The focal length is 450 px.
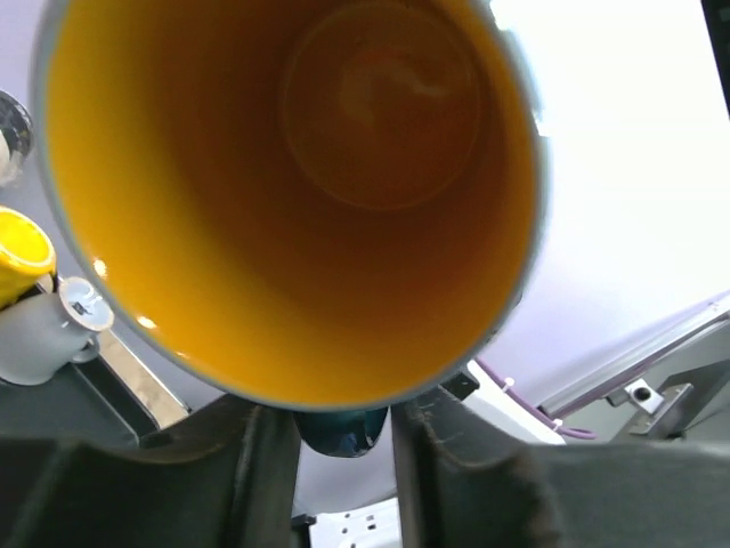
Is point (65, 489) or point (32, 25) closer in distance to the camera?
point (65, 489)

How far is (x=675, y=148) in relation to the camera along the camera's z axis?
27.00 inches

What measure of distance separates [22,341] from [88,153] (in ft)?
1.538

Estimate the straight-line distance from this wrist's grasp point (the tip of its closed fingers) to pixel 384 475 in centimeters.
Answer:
76.4

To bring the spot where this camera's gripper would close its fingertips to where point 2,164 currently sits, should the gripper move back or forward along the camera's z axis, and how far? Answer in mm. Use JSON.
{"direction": "forward", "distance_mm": 348}

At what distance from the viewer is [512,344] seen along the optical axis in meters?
0.760

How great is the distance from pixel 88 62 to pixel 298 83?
0.073 metres

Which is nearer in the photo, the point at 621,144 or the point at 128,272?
the point at 128,272

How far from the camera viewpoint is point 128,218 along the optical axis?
8.1 cm

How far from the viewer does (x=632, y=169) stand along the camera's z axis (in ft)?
2.256

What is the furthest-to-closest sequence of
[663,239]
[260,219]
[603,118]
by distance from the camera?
1. [663,239]
2. [603,118]
3. [260,219]

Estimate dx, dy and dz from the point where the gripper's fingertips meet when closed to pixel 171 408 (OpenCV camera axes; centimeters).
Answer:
(-28.5, 16.6, 49.6)

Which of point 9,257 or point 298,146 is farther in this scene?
point 9,257

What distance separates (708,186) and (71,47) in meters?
0.883

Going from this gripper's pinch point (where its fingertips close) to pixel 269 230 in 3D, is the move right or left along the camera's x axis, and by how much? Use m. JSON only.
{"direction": "left", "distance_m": 0.020}

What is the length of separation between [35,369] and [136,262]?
19.05 inches

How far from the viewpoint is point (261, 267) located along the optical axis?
11.0cm

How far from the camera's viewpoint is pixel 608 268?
0.737 meters

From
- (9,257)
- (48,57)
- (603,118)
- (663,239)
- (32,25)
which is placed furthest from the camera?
(663,239)

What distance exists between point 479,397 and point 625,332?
0.548 m

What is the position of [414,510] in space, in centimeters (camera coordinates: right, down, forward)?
(0.7, 3.8, 7.1)

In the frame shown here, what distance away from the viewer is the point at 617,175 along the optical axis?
68.8 cm

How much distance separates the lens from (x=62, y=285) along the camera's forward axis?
1.436 ft

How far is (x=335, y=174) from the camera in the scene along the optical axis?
14.7 centimetres

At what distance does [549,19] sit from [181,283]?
68.8 centimetres

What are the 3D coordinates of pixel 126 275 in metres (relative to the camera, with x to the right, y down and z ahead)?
(-0.043, 0.000, 0.077)

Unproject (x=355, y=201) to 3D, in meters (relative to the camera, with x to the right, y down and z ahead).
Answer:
(-0.006, -0.026, 0.151)
